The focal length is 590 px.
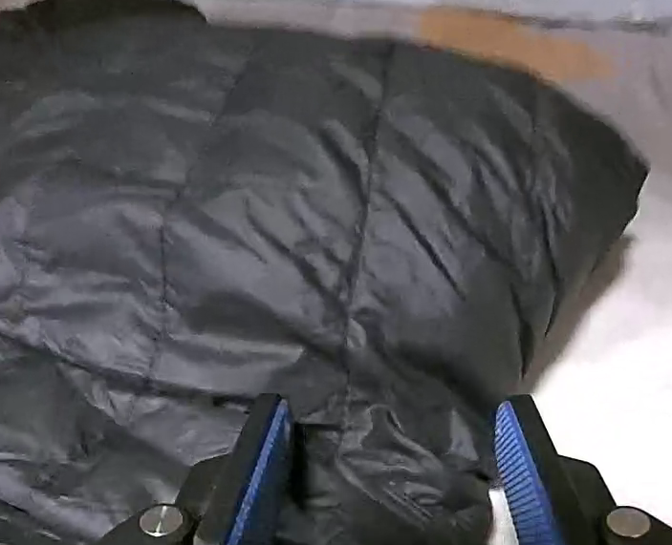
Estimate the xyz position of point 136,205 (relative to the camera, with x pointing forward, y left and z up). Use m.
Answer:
(0.147, 0.052, 0.017)

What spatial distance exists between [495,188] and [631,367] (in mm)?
87

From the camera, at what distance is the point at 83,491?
114mm

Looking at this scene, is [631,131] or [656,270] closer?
[656,270]

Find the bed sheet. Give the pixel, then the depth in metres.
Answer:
(664, 367), 0.178 metres

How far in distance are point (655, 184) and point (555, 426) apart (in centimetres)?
14.3

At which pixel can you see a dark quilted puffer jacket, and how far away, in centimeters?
(166, 224), 14.4 centimeters

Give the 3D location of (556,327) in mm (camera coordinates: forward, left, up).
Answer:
(192, -76, -19)

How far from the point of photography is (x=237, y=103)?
164mm

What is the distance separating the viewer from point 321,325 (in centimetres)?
13.2

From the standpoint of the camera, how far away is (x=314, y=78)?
6.56 inches

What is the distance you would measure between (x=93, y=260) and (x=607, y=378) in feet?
0.524

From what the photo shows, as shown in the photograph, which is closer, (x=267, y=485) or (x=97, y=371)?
(x=267, y=485)

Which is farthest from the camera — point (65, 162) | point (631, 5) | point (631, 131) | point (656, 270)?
point (631, 5)

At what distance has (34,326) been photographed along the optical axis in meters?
0.138

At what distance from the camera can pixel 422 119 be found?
6.00 inches

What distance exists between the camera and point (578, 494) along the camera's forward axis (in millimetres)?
82

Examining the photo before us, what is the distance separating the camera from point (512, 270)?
0.141 metres

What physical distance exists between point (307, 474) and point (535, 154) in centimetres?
10.0
